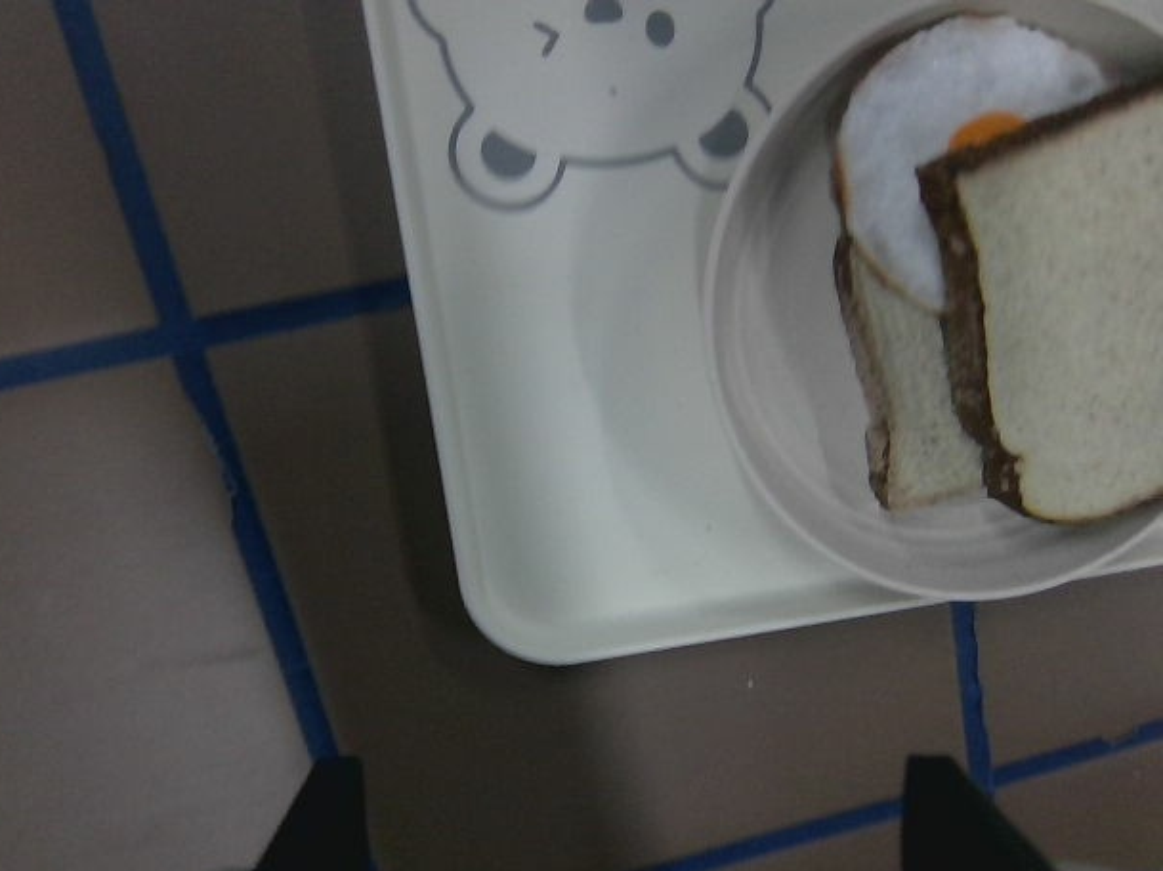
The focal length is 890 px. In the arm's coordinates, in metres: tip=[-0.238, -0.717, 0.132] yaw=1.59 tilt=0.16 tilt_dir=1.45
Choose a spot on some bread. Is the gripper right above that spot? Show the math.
Bread: pixel (1045, 214)
Going straight down, the gripper lands at: (528, 573)
Gap right in the image ≈ 0.143 m
Gap up in the image ≈ 0.111 m
Image right, in the arm's axes = (cos(yaw), sin(yaw)) = (cos(1.59), sin(1.59)) = (-0.019, 1.000)
Image up, in the arm's axes = (-sin(yaw), cos(yaw)) = (-1.000, -0.019)
Move = gap right * image right + gap up * image up = 0.143 * (-0.019, 1.000) + 0.111 * (-1.000, -0.019) = (-0.114, 0.141) m
Goal = tip + move = (-0.238, -0.717) + (-0.114, 0.141) = (-0.352, -0.576) m
Length of the move = sqrt((-0.114)^2 + 0.141^2) = 0.181 m
Lined up (within 0.02 m)? 0.181 >= 0.02, so no
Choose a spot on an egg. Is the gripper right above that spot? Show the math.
Egg: pixel (969, 77)
Going straight down, the gripper lands at: (528, 573)
Gap right in the image ≈ 0.123 m
Gap up in the image ≈ 0.151 m
Image right, in the arm's axes = (cos(yaw), sin(yaw)) = (cos(1.59), sin(1.59)) = (-0.019, 1.000)
Image up, in the arm's axes = (-sin(yaw), cos(yaw)) = (-1.000, -0.019)
Move = gap right * image right + gap up * image up = 0.123 * (-0.019, 1.000) + 0.151 * (-1.000, -0.019) = (-0.153, 0.120) m
Goal = tip + move = (-0.238, -0.717) + (-0.153, 0.120) = (-0.391, -0.597) m
Length of the move = sqrt((-0.153)^2 + 0.120^2) = 0.194 m
Lined up (within 0.02 m)? 0.194 >= 0.02, so no
